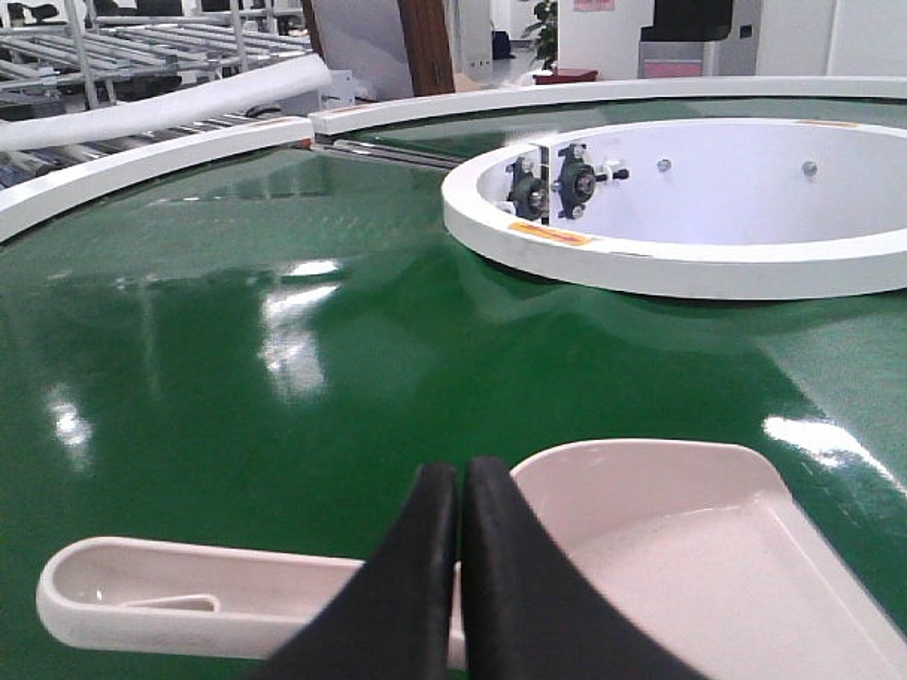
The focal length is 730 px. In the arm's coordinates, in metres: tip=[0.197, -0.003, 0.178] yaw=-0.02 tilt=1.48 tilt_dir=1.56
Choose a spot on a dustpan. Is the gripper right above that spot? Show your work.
Dustpan: pixel (701, 552)
Where the gripper would land: below the image
Offset right in the image ≈ 0.097 m
Offset up in the image ≈ 0.149 m
Image right, in the arm's axes = (cos(yaw), sin(yaw)) = (cos(-0.02), sin(-0.02)) = (1.000, -0.020)
Image up, in the arm's axes = (-sin(yaw), cos(yaw)) = (0.020, 1.000)
Move = offset right · image right + offset up · image up = 0.097 · (1.000, -0.020) + 0.149 · (0.020, 1.000) = (0.100, 0.147) m
Target = tip + move = (0.197, -0.003) + (0.100, 0.147) = (0.297, 0.144) m
Length of the move = √(0.100² + 0.147²) = 0.178 m
Lined up (within 0.02 m)? 0.178 ≥ 0.02, so no
